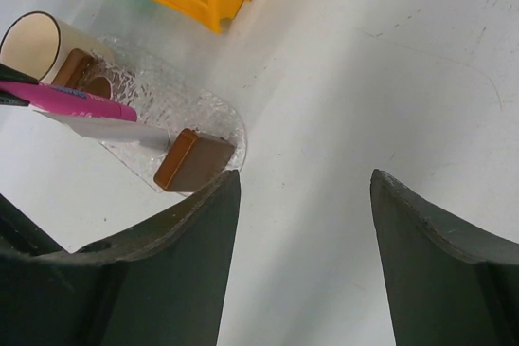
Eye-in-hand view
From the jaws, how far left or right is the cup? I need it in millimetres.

left 315 millimeters

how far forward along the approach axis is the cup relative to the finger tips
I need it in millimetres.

270 millimeters

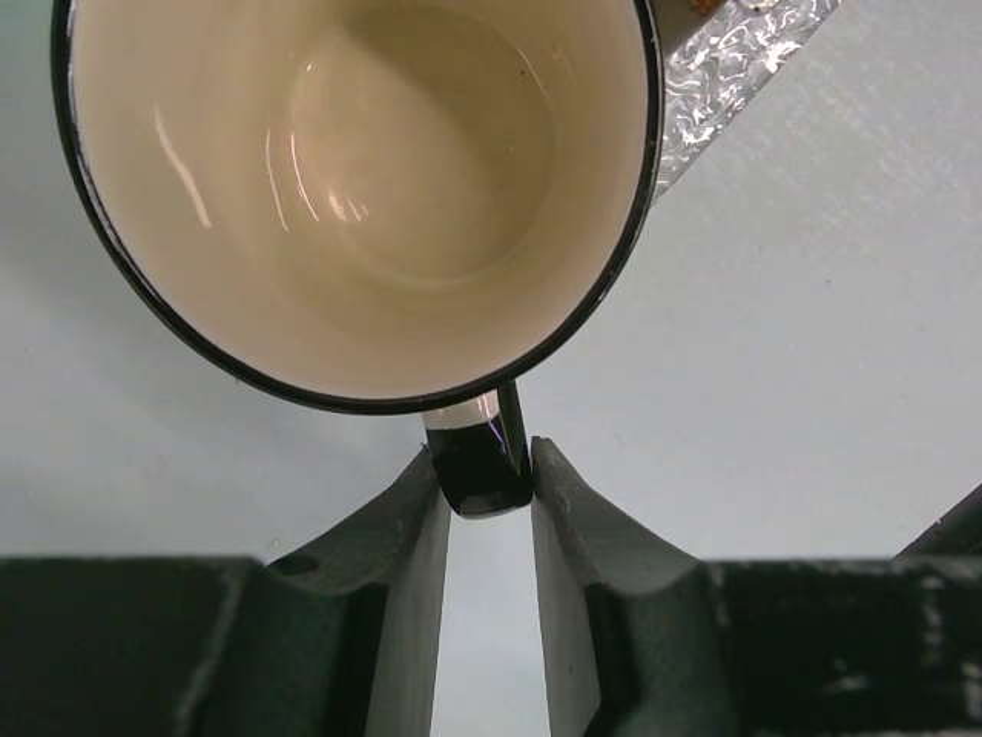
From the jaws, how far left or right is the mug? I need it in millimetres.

left 26 millimeters

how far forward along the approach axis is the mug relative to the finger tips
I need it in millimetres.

38 millimeters

